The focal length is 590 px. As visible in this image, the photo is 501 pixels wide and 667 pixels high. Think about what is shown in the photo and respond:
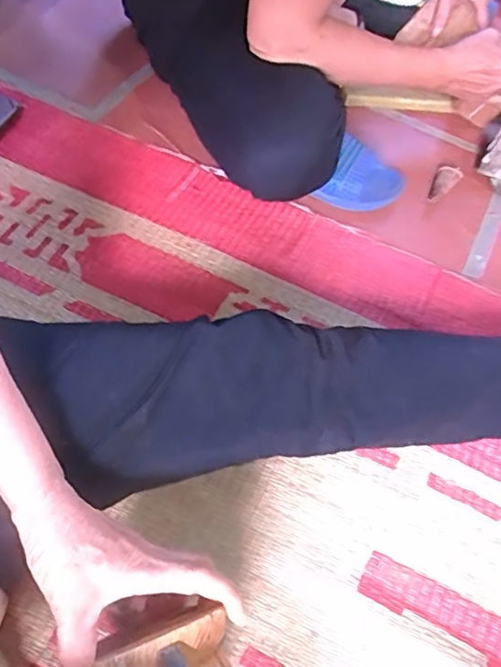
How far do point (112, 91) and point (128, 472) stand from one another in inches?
22.39

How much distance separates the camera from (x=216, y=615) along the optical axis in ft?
1.191

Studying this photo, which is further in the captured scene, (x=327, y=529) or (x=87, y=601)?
(x=327, y=529)

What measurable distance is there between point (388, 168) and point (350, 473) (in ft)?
1.355

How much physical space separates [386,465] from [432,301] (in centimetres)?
20.8

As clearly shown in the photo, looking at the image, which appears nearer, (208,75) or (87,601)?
(87,601)

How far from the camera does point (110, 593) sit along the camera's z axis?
353 mm

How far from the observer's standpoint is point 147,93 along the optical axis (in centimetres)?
78.9

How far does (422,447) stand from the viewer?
0.582 meters

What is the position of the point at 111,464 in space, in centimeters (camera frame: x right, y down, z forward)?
(-10.4, 9.6, 41.5)

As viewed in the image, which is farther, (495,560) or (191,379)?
(495,560)

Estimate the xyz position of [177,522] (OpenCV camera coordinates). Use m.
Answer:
(-0.067, 0.164, 0.496)

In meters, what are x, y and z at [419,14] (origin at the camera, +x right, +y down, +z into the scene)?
(0.228, -0.448, 0.885)

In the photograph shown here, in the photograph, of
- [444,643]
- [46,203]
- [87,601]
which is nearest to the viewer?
[87,601]

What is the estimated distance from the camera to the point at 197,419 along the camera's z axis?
0.442 metres

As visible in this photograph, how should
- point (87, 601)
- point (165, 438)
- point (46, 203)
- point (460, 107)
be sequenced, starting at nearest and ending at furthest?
1. point (87, 601)
2. point (165, 438)
3. point (46, 203)
4. point (460, 107)

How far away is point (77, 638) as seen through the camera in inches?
13.31

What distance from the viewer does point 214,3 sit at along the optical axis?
707mm

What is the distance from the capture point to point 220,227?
0.693m

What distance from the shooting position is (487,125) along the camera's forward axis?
2.958 feet

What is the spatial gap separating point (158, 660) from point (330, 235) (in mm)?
509

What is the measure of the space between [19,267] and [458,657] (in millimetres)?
540

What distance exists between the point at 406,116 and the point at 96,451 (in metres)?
0.699
